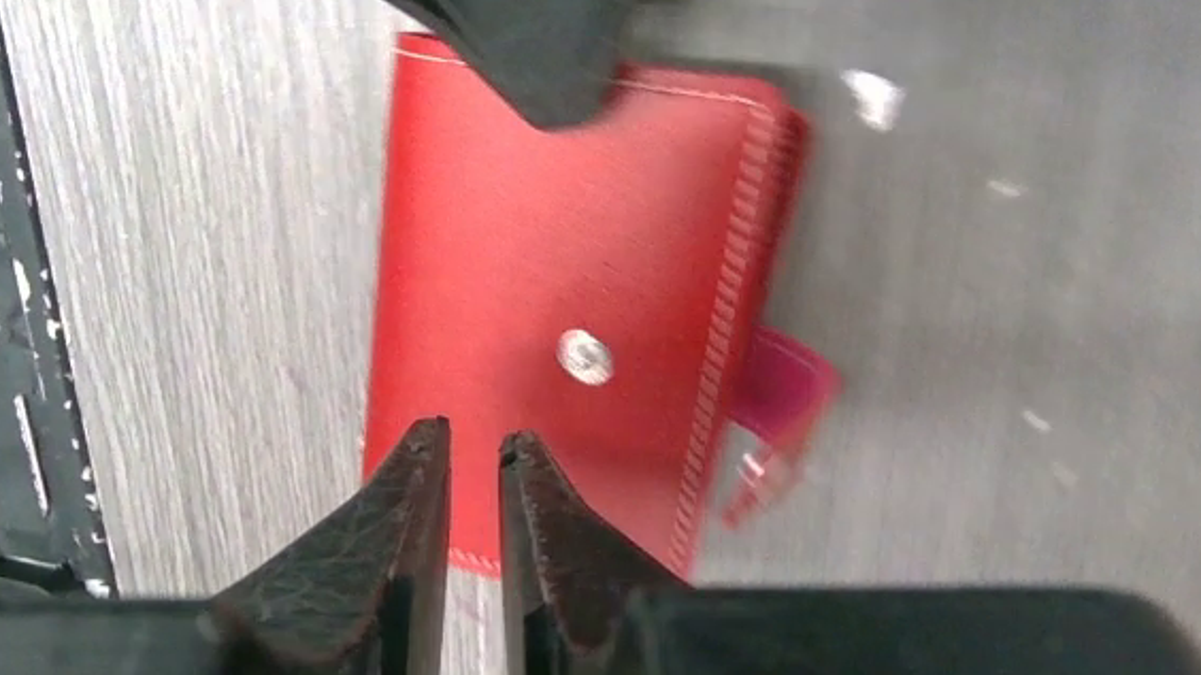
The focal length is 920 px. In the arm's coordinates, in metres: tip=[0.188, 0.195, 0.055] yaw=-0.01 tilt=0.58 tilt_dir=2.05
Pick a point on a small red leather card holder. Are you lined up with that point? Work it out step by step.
Small red leather card holder: pixel (578, 241)
Spot straight below the gripper: (514, 384)
Gap right in the picture ≈ 0.011 m
Gap up in the picture ≈ 0.028 m
Picture right, in the arm's axes = (cos(yaw), sin(yaw)) = (cos(-0.01), sin(-0.01)) = (1.000, -0.010)
Picture up, in the arm's axes = (-sin(yaw), cos(yaw)) = (0.010, 1.000)
Move = gap right × picture right + gap up × picture up = 0.011 × (1.000, -0.010) + 0.028 × (0.010, 1.000) = (0.011, 0.028) m
Target = tip + move = (0.188, 0.195) + (0.011, 0.028) = (0.199, 0.223) m
Length of the move = √(0.011² + 0.028²) = 0.030 m
Lined up (within 0.02 m)? 0.030 ≥ 0.02, so no
